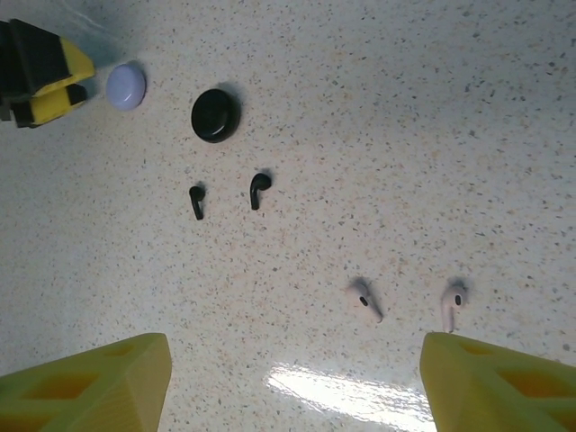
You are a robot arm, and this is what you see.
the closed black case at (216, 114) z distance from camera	31 cm
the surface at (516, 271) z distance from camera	22 cm
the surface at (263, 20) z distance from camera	32 cm
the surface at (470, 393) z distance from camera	7 cm
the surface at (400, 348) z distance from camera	25 cm
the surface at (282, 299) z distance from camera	30 cm
